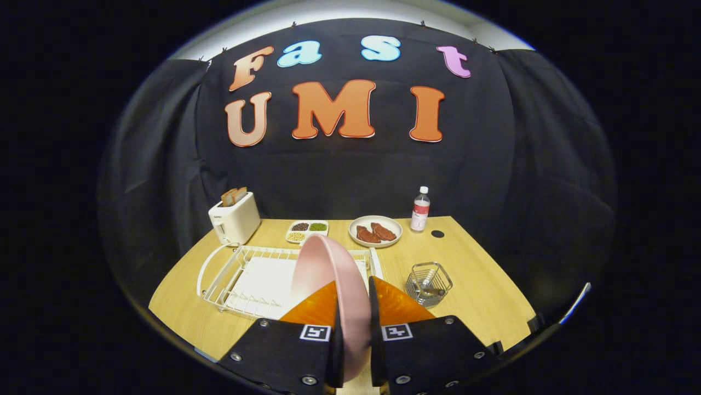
Query: The spot at <310, 124> from the spot at <388, 232>, distance in metres?
Result: 0.582 m
Query: The spot at <235, 172> from the spot at <351, 270>, distance in metres?
Result: 0.912 m
Query: The spot at <283, 104> from the spot at <459, 131>, distance in metres?
Result: 0.786 m
Query: Can you tell how far the spot at <351, 270> is from the camera in metres?
Result: 0.120 m
